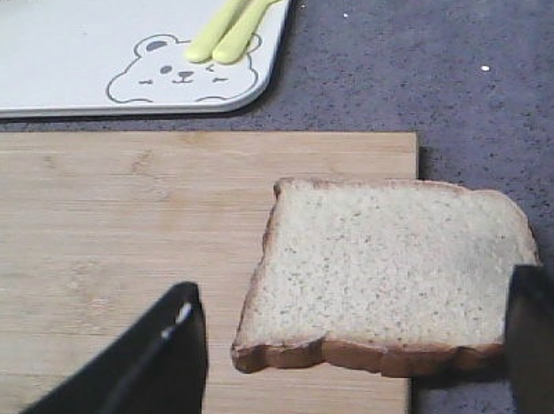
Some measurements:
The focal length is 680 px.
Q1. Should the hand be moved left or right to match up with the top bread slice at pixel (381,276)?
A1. Right!

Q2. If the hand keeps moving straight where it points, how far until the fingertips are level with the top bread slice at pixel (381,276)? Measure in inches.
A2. About 7.3 inches.

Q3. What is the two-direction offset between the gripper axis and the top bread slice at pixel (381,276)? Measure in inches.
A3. Aligning the claw with the top bread slice at pixel (381,276) in the gripper's own frame takes 0.5 inches right and 4.1 inches down.

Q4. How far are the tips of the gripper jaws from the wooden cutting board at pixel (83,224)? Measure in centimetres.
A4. Around 31.6 centimetres to the wooden cutting board at pixel (83,224).

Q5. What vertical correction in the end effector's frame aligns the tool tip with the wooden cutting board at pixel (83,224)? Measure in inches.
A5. In the gripper's frame, the vertical correction needed to align with the wooden cutting board at pixel (83,224) is 4.4 inches down.

